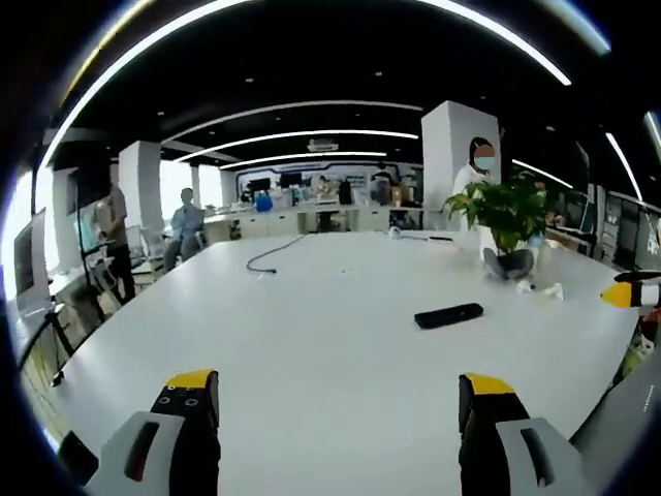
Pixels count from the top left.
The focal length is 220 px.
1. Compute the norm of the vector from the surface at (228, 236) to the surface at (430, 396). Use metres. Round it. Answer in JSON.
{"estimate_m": 3.96}
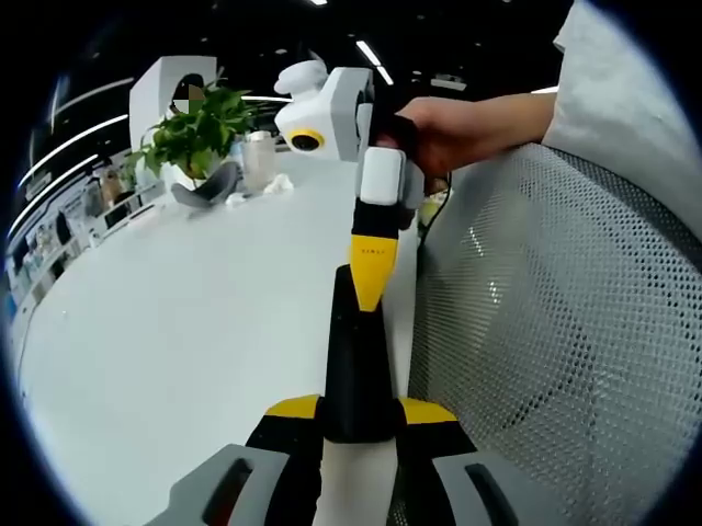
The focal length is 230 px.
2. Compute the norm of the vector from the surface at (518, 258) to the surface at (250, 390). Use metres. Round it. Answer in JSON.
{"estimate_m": 0.19}
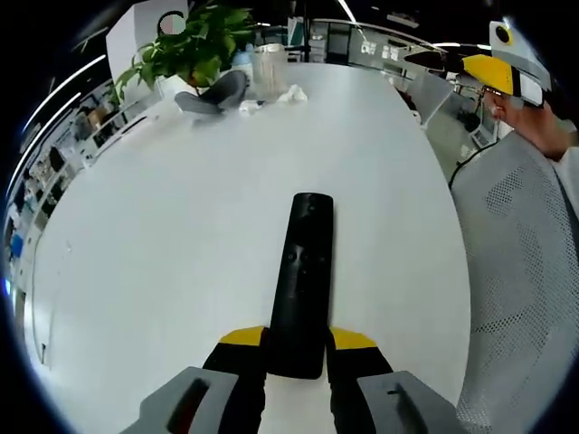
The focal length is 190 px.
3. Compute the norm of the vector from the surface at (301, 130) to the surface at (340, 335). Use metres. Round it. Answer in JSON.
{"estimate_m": 0.28}
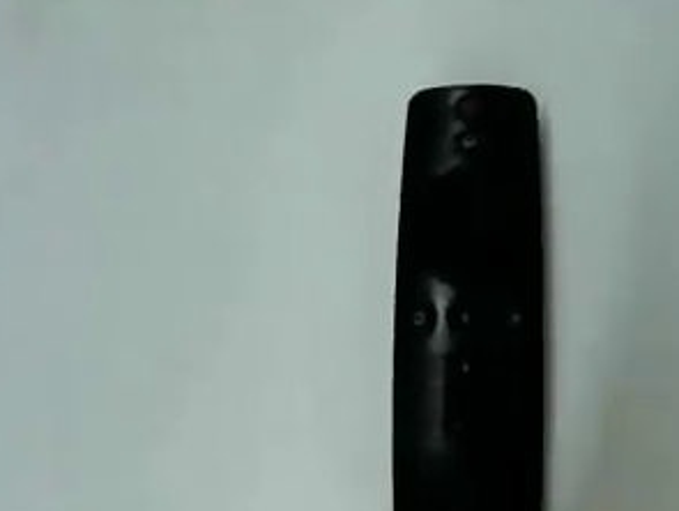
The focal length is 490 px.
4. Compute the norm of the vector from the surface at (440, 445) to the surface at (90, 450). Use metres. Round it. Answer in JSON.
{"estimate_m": 0.14}
